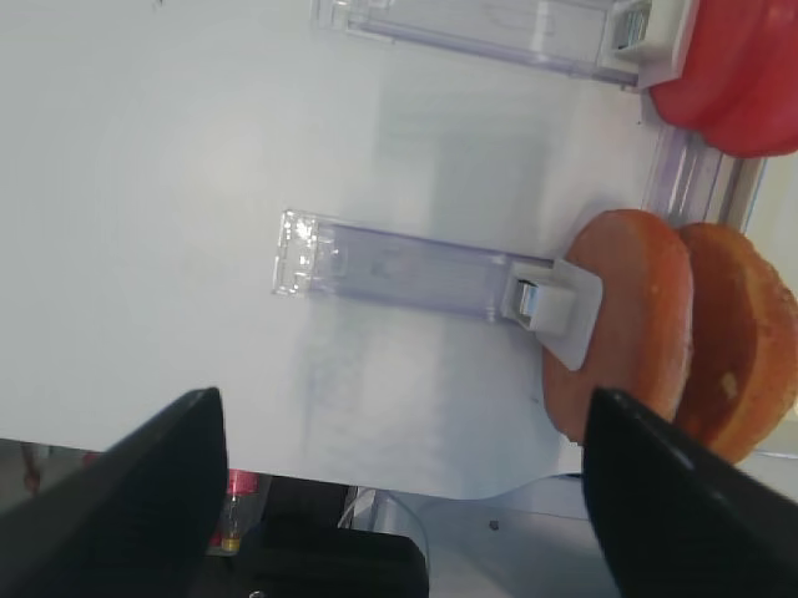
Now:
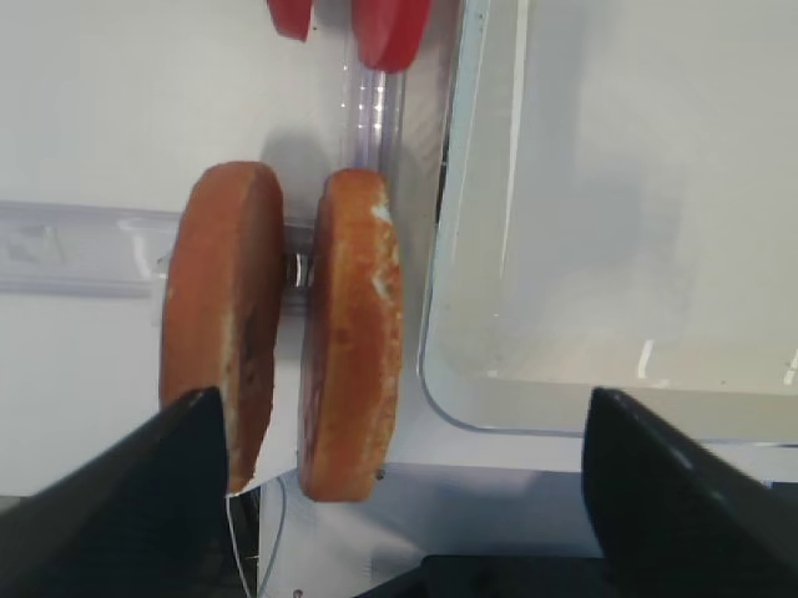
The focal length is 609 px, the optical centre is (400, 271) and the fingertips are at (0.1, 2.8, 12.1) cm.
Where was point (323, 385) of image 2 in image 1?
[747, 367]
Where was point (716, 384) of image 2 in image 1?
out of view
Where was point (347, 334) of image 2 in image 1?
[770, 330]
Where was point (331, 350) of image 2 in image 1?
[759, 341]
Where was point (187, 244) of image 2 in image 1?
[655, 255]
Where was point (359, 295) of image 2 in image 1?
[773, 304]
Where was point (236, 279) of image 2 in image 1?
[693, 282]
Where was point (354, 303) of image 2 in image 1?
[770, 308]
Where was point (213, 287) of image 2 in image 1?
[682, 287]
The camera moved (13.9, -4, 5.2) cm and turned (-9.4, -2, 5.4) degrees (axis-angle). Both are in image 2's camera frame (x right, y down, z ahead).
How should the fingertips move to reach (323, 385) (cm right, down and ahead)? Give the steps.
Match in image 1: (747, 367)
Lens distortion: small
Without the rotation = (747, 367) rotated by (9.4, 2, -5.4) degrees = (776, 233)
Disparity in x = 776 − 323 = 453 px
Pixels from centre = 776 − 400 = 376 px
Depth = (focal length × move right − pixels from centre × move ahead) / disparity = (609 × 13.9 − 376 × 5.2) / 453 = (8465.1 − 1955.2) / 453 = 6509.9 / 453 = 14.4 cm
Right of the camera = (x − centre x) × depth / focal length = (323 − 400) × 14.4 / 609 = -1.8 cm
Down from the camera = (y − centre y) × depth / focal length = (385 − 271) × 14.4 / 609 = 2.7 cm
From the fingertips = (right, down, depth) − fingertips = (-1.8, 2.7, 14.4) − (0.1, 2.8, 12.1) = (-1.9, -0.1, 2.3) cm
If I closed now, would that point be between the fingertips? no
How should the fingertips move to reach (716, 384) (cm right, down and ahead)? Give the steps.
Match in image 1: out of view, so can't triangulate
Depth ≈ 26.3 cm
Right of the camera ≈ 13.5 cm
Down from the camera ≈ 4.8 cm
From the fingertips = (right, down, depth) − fingertips = (13.5, 4.8, 26.3) − (0.1, 2.8, 12.1) = (13.4, 2.0, 14.2) cm
If I closed now, would that point be between the fingertips? no
